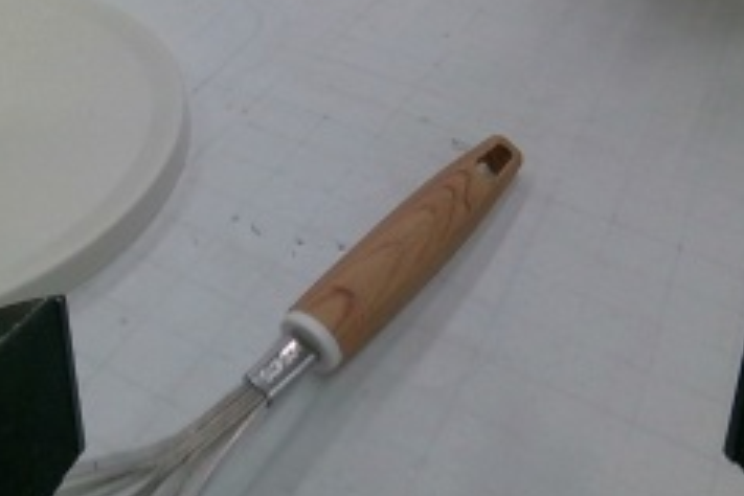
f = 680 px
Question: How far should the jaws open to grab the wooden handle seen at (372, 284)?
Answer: 1.0 in

